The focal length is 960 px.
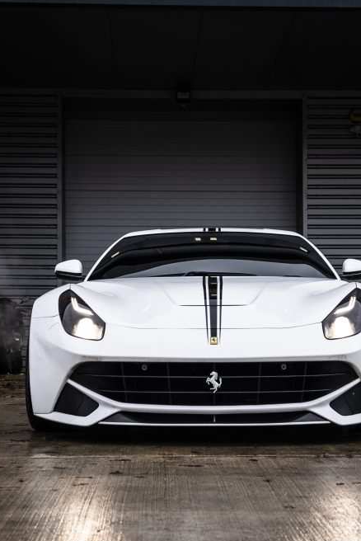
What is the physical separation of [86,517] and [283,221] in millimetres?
10385

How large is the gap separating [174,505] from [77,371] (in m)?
1.33

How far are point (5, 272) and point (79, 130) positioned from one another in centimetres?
214

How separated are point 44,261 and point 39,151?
143 centimetres

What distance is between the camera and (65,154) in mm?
12903

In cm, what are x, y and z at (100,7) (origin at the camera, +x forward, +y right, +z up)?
(958, -79, 257)

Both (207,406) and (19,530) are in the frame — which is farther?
(207,406)

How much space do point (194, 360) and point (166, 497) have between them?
1.04m

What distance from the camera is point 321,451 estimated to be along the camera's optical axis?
4.11 metres

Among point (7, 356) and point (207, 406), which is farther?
point (7, 356)

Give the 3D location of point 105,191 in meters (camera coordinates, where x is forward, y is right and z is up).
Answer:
(12.93, -0.99, 1.05)

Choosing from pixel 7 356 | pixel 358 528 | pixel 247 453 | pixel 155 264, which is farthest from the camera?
pixel 7 356

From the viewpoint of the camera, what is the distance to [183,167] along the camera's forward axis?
12992 mm

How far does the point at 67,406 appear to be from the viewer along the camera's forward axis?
428 cm

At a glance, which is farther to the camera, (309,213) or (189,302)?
(309,213)

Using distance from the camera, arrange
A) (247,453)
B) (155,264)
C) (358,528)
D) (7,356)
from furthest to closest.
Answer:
1. (7,356)
2. (155,264)
3. (247,453)
4. (358,528)

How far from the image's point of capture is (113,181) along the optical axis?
12941 mm

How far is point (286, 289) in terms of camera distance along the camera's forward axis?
463 centimetres

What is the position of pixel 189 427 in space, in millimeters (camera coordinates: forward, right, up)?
(4164, 41, -682)

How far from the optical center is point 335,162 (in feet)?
41.3

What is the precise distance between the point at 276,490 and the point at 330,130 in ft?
32.4

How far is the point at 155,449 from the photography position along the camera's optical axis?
4.18 metres

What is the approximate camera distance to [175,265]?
5364 millimetres
